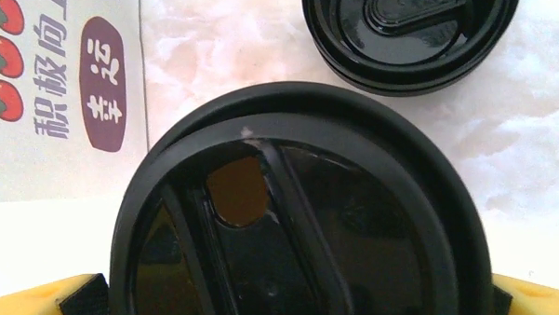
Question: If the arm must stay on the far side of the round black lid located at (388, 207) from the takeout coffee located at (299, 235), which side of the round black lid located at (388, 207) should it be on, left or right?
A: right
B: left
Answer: A: right

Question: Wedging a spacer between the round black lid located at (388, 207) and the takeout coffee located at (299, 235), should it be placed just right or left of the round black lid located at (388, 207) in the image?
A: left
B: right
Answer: A: left

